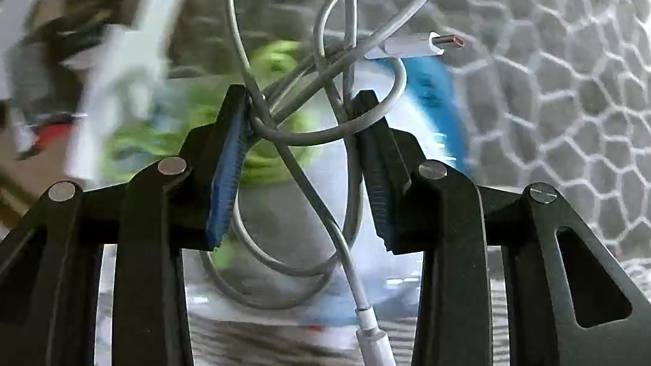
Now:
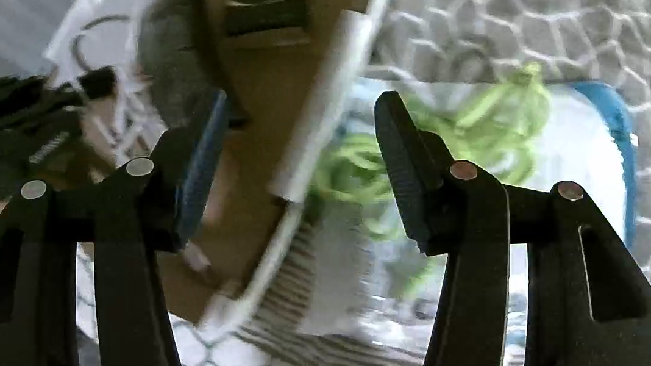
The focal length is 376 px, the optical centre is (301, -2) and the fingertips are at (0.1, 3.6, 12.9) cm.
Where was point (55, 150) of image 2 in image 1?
out of view
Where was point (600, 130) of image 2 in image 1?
[406, 100]
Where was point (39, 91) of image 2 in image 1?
out of view
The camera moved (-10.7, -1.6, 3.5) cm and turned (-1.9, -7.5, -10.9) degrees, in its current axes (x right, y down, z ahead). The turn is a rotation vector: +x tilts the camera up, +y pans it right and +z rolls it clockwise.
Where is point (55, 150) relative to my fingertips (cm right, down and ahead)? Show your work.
In image 1: out of view, so can't triangulate
Depth by eye ≈ 16.2 cm
Right of the camera ≈ -13.6 cm
Down from the camera ≈ 8.4 cm
Offset = (right, down, depth) - fingertips = (-13.6, 8.4, 16.2) - (0.1, 3.6, 12.9) = (-13.7, 4.8, 3.3) cm
Between the fingers? no
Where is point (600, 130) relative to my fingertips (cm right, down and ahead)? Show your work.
In image 1: (406, 100)
Lens distortion: too large to triangulate
Depth by eye ≈ 16.3 cm
Right of the camera ≈ 18.1 cm
Down from the camera ≈ 8.0 cm
Offset = (right, down, depth) - fingertips = (18.1, 8.0, 16.3) - (0.1, 3.6, 12.9) = (18.0, 4.4, 3.4) cm
Between the fingers? no
